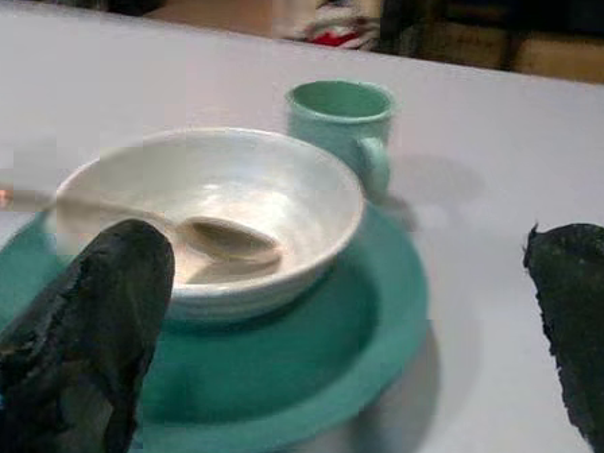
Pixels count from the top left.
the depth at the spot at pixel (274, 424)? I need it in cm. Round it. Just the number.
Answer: 22
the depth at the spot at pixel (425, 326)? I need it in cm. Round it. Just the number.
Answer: 26
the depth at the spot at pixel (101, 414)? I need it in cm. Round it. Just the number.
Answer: 7
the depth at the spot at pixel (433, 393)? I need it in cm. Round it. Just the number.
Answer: 26
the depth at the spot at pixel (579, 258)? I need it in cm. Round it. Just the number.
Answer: 9
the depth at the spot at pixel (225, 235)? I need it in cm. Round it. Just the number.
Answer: 32
